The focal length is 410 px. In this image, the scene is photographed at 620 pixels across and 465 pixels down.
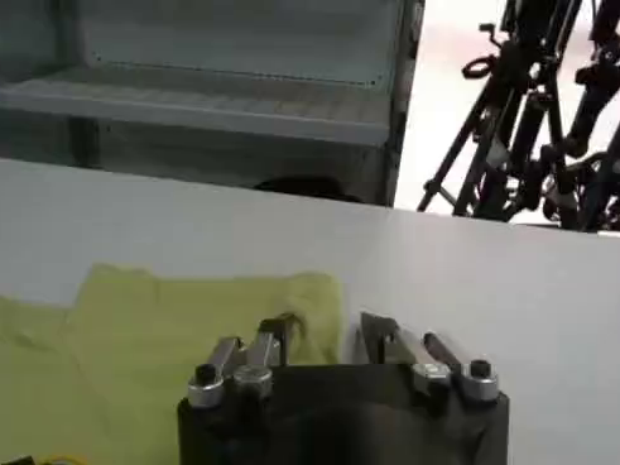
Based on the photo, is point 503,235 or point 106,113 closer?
point 503,235

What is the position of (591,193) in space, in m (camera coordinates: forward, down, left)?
(0.888, -0.085, -0.620)

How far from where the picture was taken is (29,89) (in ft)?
2.994

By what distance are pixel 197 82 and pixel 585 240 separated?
0.930m

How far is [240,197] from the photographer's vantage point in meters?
0.349

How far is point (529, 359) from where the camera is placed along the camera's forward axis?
0.670 ft

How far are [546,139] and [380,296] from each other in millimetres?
913

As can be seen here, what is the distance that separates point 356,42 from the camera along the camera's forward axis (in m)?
1.034

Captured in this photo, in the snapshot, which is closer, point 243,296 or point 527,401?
point 527,401

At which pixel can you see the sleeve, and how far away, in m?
(164, 322), 0.216 m

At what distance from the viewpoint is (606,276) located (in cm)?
27.5

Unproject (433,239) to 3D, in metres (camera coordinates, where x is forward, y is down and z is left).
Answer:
(0.303, 0.005, -0.091)

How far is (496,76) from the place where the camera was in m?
0.872

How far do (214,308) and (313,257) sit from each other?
0.078m

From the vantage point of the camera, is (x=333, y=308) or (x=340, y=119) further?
(x=340, y=119)

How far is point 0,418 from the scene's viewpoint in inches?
6.54

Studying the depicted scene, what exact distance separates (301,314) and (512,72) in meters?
0.809

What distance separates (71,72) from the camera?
1.076 m
